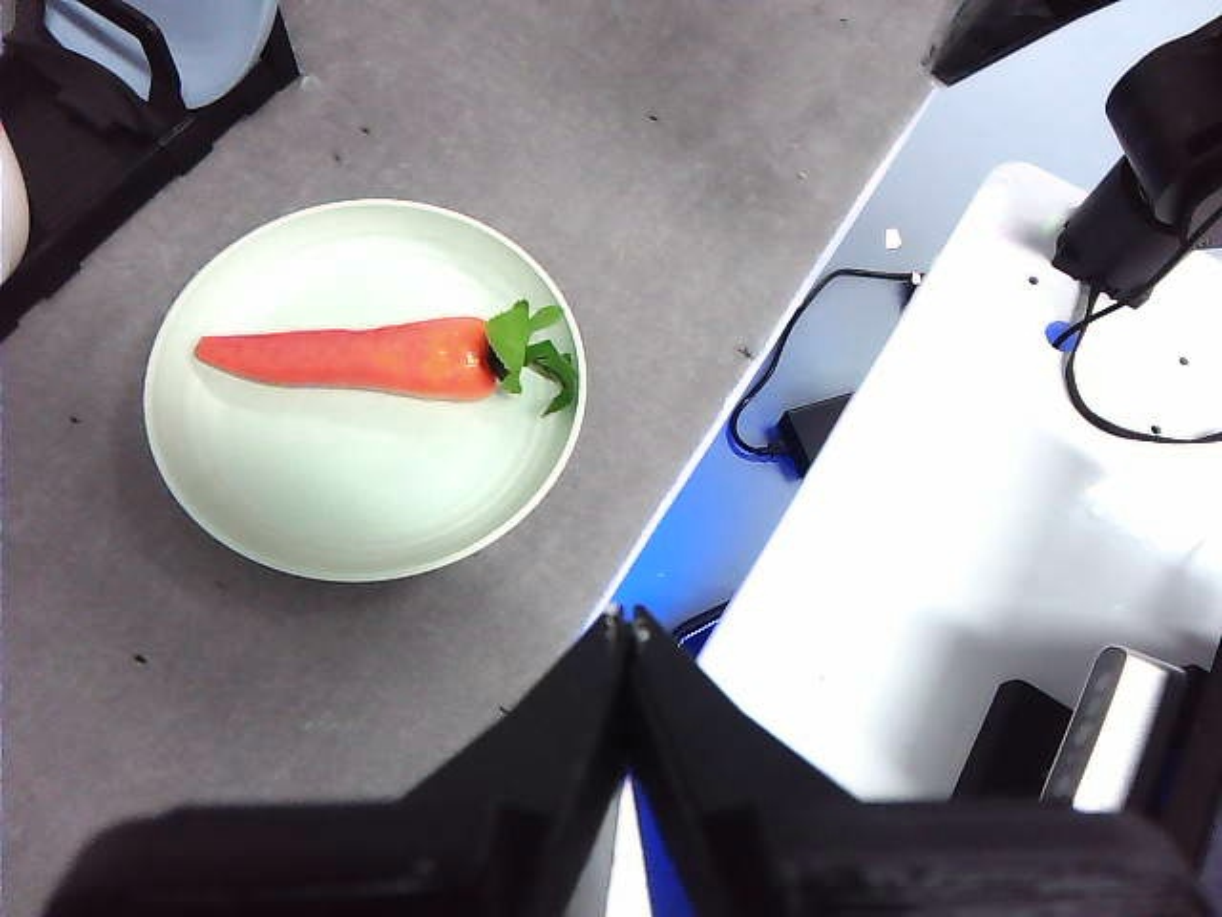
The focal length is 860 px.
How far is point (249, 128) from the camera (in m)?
0.488
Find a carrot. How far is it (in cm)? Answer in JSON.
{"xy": [354, 356], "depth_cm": 40.3}
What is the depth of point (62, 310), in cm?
43.4
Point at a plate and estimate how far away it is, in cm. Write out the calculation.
Pixel: (346, 488)
Opposite edges: (144, 390), (585, 390)
Size in pixels = 585 - 144 = 441 px
Actual size ≈ 19.9 cm
Depth = focal length · actual size / size in pixels = 860 · 19.9 / 441 = 38.8 cm
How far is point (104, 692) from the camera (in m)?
0.369
